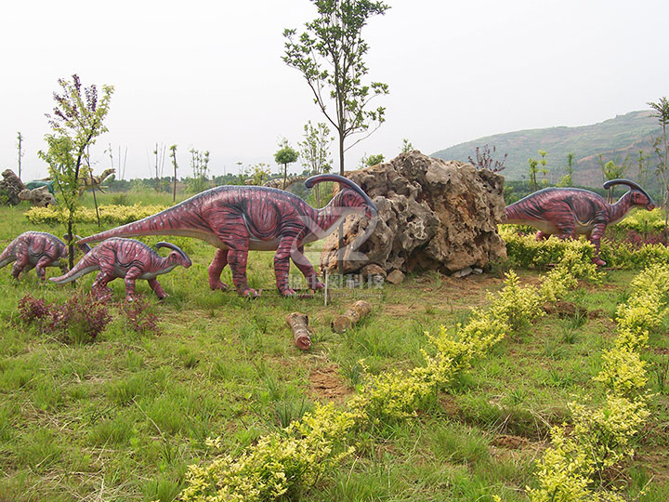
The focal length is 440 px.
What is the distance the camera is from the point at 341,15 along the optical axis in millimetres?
8312

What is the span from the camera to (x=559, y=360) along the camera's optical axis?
3.79m

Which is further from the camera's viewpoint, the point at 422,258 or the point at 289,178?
the point at 289,178

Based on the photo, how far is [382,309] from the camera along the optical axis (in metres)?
5.60

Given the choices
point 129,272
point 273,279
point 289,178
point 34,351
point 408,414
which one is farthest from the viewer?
point 289,178

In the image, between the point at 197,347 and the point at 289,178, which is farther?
the point at 289,178

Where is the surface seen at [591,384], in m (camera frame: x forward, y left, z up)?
(3.25, -1.91, -0.99)

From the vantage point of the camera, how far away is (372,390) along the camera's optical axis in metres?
2.73

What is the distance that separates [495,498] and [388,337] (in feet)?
7.96

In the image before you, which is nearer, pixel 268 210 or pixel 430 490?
pixel 430 490

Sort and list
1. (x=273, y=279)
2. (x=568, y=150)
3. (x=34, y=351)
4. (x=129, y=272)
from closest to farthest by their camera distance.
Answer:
(x=34, y=351), (x=129, y=272), (x=273, y=279), (x=568, y=150)

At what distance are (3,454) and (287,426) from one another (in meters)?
1.50

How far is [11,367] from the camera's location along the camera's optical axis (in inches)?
128

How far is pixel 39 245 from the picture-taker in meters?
5.74

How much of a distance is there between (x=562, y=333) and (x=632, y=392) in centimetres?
157

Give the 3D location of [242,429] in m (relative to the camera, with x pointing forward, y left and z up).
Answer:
(2.61, 0.55, -1.07)

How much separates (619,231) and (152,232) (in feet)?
38.5

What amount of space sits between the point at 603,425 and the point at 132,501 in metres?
2.36

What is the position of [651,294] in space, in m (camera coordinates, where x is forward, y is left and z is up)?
(5.09, -3.70, -0.50)

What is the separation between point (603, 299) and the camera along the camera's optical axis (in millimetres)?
5887

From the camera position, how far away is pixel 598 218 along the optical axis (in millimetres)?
9047

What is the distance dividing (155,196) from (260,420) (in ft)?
56.1

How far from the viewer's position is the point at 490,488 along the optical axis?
205 centimetres
